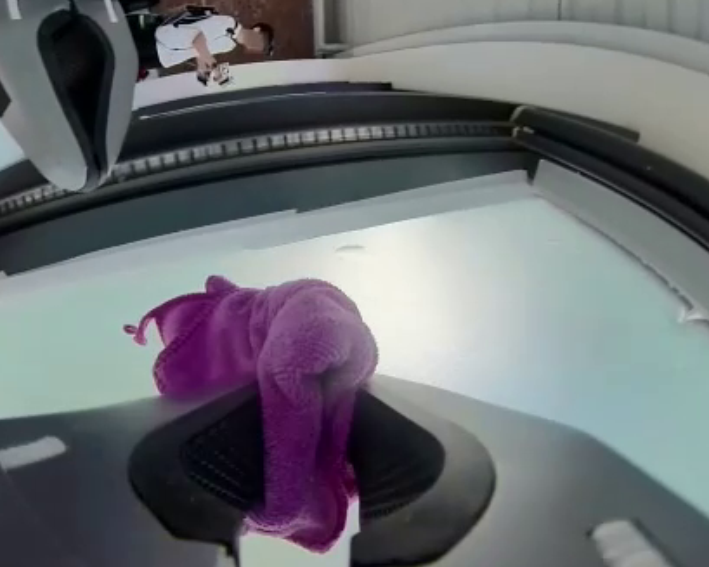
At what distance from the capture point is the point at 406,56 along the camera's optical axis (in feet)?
4.542

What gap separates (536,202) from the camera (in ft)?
1.020

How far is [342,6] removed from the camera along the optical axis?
2.038 m

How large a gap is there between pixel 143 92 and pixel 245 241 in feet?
9.560

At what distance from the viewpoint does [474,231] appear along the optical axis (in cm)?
25.0

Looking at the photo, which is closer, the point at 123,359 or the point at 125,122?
the point at 125,122

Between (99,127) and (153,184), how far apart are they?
12.5cm

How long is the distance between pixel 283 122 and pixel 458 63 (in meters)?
1.448

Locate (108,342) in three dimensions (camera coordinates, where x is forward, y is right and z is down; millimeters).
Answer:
(136, -166, 47)

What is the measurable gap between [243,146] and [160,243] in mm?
127

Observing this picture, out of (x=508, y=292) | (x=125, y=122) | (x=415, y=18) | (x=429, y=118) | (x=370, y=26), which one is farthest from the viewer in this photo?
(x=370, y=26)

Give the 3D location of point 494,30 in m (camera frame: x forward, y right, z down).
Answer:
(0.894, 0.763, -1.227)

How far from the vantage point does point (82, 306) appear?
0.153 meters

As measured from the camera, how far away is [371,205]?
0.266m

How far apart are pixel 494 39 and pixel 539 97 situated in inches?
19.37

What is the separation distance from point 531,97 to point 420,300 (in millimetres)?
1216

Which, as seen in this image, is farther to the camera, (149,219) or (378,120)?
(378,120)

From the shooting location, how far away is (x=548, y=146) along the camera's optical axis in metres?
0.268

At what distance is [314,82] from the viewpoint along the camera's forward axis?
214.4 centimetres

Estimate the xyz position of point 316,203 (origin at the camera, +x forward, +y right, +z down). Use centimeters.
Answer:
(25.4, -3.8, -8.0)

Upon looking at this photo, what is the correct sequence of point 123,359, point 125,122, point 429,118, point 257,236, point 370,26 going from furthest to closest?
point 370,26
point 429,118
point 257,236
point 123,359
point 125,122

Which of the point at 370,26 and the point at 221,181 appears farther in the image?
the point at 370,26

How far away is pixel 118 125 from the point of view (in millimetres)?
84
